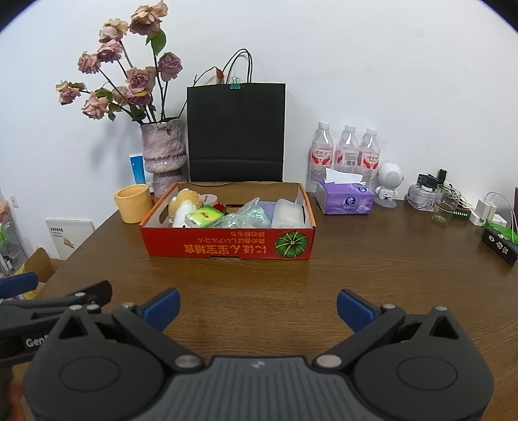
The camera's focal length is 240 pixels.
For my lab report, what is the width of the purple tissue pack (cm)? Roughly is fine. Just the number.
8
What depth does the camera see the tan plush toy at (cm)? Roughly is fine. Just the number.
49
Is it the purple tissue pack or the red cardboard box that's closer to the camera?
red cardboard box
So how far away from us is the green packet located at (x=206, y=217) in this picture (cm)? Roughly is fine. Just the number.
46
